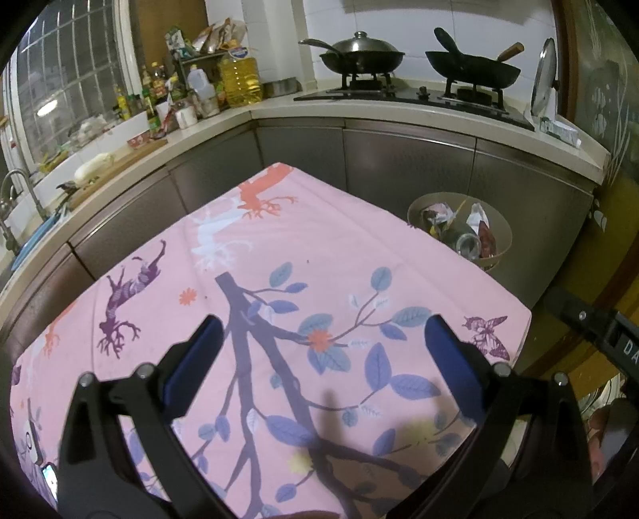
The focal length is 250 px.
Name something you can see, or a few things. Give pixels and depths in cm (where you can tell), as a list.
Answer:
- oil jug (240,78): 81.6 cm
- beige waste bin (501,236): 38.6 cm
- pink cloth (300,280): 31.3 cm
- sink tap (24,173)

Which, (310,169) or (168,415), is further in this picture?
(310,169)

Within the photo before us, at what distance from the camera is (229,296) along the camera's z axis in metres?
0.305

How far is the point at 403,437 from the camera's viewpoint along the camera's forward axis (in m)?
0.175

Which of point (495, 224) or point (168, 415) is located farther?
point (495, 224)

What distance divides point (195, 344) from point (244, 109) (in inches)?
37.79

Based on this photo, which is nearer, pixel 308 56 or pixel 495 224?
pixel 495 224

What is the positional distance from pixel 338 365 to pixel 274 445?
0.105 m

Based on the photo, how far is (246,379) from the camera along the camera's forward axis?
227mm

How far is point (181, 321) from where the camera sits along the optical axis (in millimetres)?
280

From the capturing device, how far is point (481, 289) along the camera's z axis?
271 mm

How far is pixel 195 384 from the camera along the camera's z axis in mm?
79

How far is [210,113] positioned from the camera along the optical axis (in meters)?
0.828

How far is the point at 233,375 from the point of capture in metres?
0.230

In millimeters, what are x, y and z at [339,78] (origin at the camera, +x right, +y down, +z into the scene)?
(70, -869, 995)

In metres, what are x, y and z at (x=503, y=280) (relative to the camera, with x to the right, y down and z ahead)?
(0.554, 0.077, 0.625)

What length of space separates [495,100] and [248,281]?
0.891 m

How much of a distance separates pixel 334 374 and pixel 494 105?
0.848 meters
